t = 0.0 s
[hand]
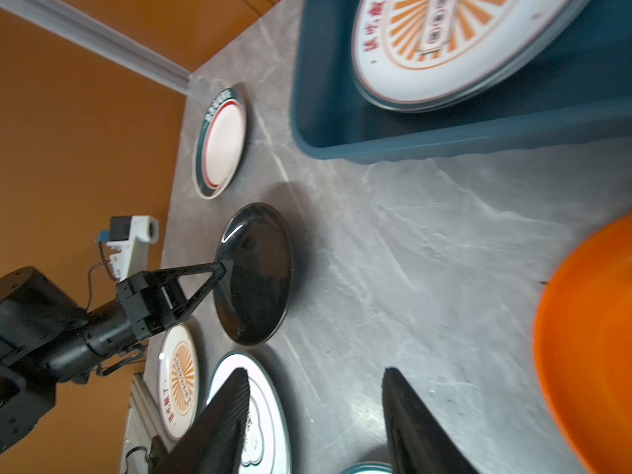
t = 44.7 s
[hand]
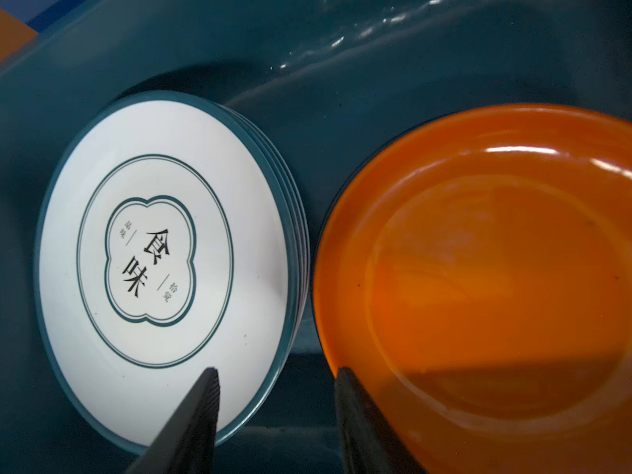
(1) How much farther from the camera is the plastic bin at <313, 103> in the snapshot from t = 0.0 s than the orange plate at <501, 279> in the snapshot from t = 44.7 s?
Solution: 12.0 cm
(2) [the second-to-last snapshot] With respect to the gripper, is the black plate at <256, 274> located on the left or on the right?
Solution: Left
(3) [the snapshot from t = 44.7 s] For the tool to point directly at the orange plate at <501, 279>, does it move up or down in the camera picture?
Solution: Up
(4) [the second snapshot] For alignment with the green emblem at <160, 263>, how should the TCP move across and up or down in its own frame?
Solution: Left by 6.4 cm and up by 0.4 cm
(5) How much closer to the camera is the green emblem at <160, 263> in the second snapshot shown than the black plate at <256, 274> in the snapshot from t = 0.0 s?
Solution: 18.1 cm
